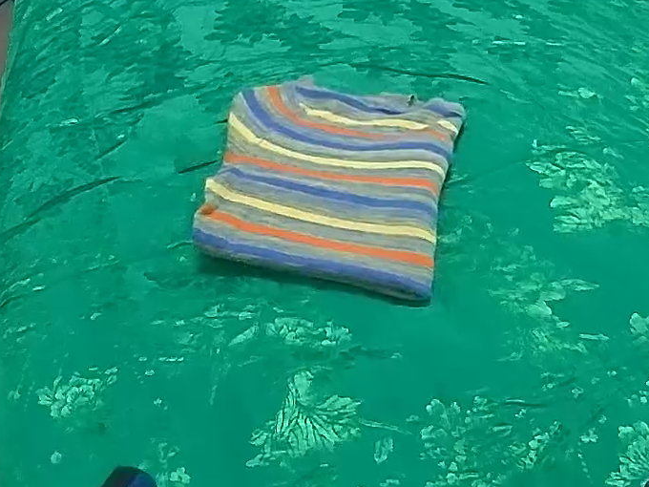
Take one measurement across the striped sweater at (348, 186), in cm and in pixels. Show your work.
Real size ≈ 19.6 cm
Edge pixels: (221, 163), (439, 203)
Size in the image = √((439 − 221)² + (203 − 163)²) = 222 px
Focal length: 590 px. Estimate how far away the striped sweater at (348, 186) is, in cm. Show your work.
Distance = focal length × real size / size in the image = 590 × 19.6 / 222 = 52.1 cm
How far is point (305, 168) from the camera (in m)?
0.511
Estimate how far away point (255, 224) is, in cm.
45.9
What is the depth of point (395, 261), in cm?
45.9
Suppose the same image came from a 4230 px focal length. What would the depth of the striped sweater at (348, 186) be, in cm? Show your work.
Distance = focal length × real size / size in the image = 4230 × 19.6 / 222 = 373.5 cm
